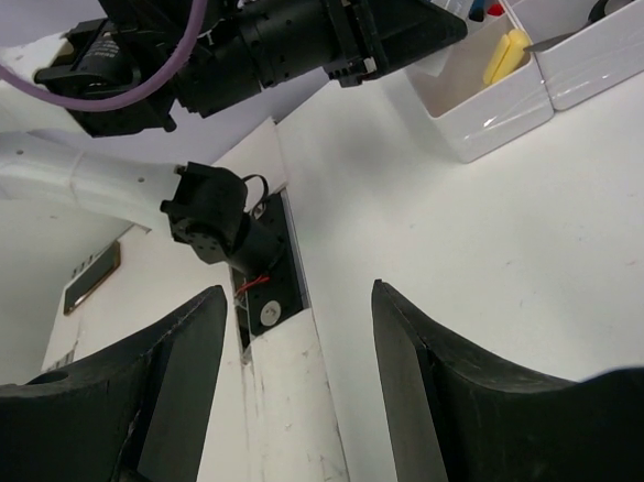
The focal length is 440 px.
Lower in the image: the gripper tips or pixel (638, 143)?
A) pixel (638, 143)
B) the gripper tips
B) the gripper tips
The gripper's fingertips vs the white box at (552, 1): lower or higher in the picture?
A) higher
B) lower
B) lower
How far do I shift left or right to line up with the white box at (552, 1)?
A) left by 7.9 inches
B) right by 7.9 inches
B) right by 7.9 inches
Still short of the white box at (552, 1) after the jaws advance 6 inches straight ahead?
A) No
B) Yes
B) Yes
